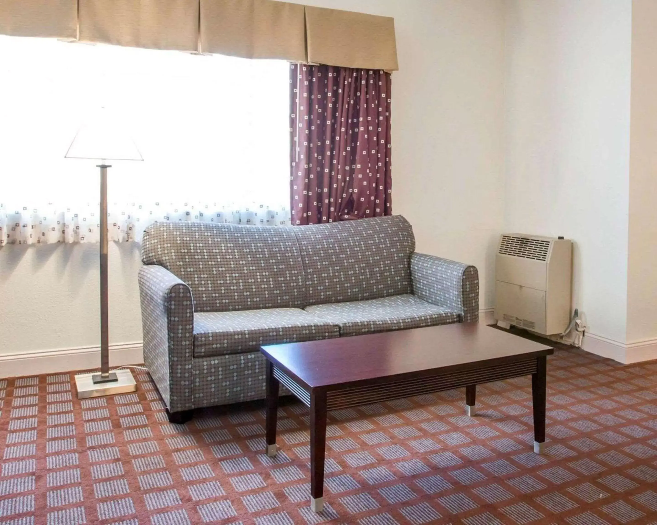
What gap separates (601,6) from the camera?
11.7 ft

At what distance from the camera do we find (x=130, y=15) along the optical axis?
3145 millimetres

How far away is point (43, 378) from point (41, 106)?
1.39 metres

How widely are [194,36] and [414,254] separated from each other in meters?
1.69

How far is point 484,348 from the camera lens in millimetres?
2312

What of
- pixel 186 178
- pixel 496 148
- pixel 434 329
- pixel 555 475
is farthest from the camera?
pixel 496 148

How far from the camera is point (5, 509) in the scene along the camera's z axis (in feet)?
6.27

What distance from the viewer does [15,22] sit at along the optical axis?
9.65 ft

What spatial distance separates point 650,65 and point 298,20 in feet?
6.46

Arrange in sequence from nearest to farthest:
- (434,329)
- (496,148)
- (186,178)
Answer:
(434,329), (186,178), (496,148)

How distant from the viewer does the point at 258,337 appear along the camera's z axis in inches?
105

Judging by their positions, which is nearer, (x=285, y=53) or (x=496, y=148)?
(x=285, y=53)

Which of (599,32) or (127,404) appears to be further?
(599,32)

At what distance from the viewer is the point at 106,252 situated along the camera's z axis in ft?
10.0

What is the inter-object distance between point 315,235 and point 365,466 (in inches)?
60.9

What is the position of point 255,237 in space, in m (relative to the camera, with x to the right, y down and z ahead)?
(-0.39, -0.13, 3.33)

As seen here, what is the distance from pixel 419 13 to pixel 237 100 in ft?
4.52

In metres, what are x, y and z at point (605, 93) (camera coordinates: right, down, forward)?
(1.59, -0.97, 3.56)

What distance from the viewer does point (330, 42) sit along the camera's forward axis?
11.8 feet

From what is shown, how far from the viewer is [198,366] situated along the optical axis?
2.58 metres

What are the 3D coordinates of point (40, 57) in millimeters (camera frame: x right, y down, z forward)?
(-1440, -1029, 3109)

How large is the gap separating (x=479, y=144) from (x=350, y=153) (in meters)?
1.04

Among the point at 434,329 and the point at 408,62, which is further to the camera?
the point at 408,62
